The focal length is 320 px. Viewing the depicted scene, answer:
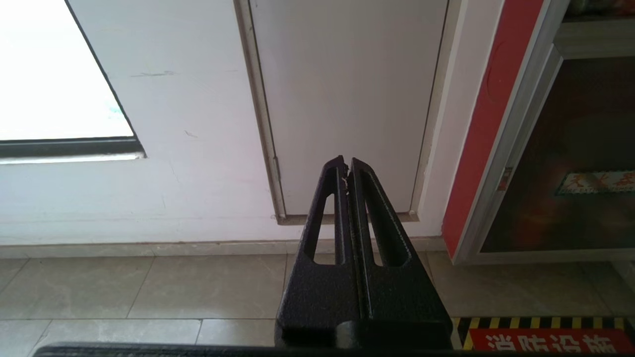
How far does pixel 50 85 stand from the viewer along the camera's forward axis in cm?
102.3

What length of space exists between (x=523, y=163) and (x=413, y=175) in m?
0.371

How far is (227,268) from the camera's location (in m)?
1.350

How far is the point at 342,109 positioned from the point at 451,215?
560 millimetres

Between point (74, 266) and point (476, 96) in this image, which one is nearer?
point (476, 96)

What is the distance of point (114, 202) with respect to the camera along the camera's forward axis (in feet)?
4.082

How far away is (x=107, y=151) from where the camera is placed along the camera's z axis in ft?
3.730

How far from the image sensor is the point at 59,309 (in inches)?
48.88

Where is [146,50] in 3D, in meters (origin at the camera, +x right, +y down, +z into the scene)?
(-0.464, -0.354, 0.873)

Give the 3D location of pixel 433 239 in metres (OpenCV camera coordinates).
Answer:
(0.483, 0.243, 1.330)

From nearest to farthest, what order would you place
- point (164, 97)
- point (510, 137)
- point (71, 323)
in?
point (510, 137) < point (164, 97) < point (71, 323)

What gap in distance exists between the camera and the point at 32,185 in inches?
47.16

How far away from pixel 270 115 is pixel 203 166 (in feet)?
1.013

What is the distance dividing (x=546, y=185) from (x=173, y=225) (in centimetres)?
132.0

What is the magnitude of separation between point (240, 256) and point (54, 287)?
760 millimetres

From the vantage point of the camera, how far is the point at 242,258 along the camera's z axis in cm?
138.5

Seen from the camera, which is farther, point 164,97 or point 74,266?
point 74,266

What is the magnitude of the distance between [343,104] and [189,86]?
17.99 inches

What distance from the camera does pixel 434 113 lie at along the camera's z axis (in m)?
1.012

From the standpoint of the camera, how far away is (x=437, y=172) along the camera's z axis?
1.115 meters

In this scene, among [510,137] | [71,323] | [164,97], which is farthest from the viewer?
[71,323]

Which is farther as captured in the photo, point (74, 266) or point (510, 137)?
point (74, 266)

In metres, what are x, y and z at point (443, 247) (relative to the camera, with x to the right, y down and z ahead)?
(0.527, 0.278, 1.342)
